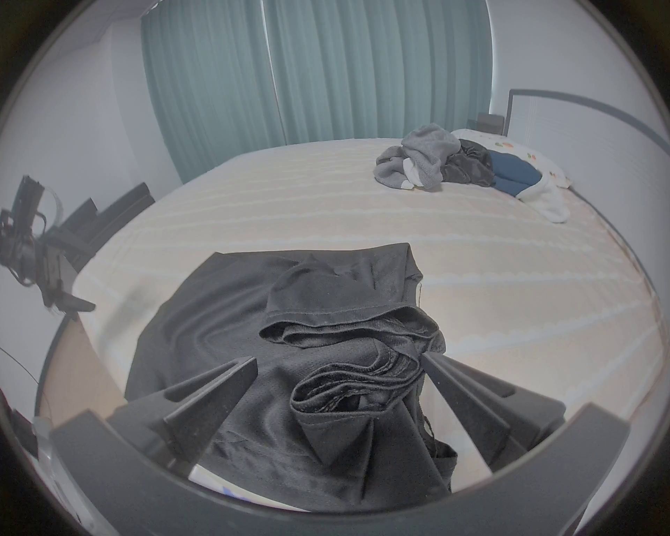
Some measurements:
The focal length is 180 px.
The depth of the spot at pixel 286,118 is 48 inches.
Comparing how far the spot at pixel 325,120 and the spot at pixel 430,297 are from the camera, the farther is the spot at pixel 325,120.
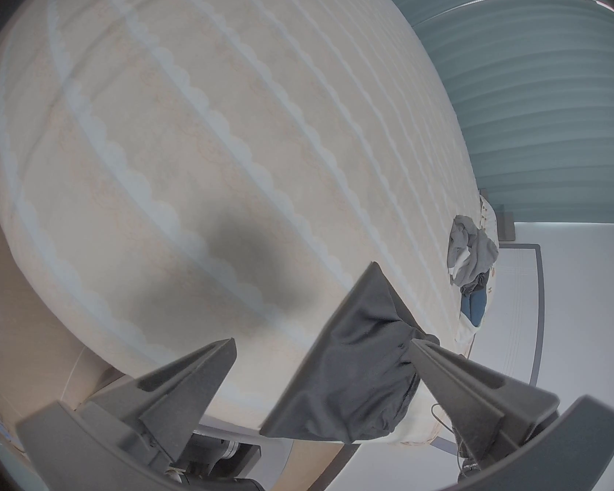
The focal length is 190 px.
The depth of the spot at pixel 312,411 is 6 inches.
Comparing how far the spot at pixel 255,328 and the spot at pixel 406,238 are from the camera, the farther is the spot at pixel 406,238.
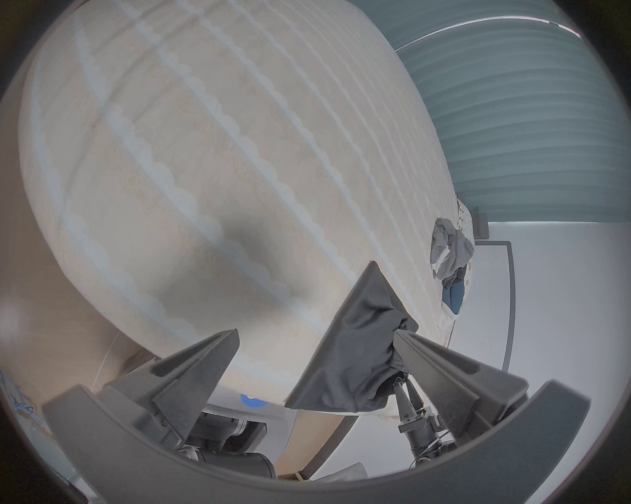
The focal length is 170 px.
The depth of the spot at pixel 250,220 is 6 inches.
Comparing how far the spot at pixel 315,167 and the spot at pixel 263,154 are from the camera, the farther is the spot at pixel 315,167.
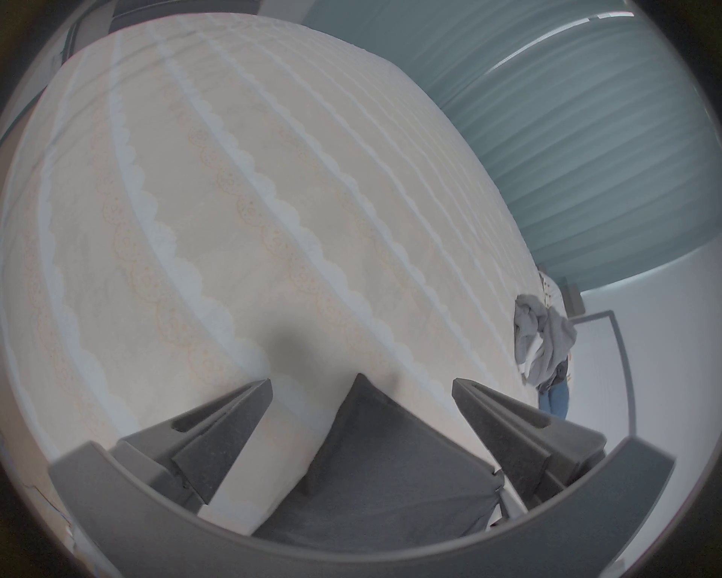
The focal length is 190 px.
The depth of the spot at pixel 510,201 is 41 inches.
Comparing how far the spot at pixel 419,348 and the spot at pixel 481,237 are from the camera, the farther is the spot at pixel 481,237.
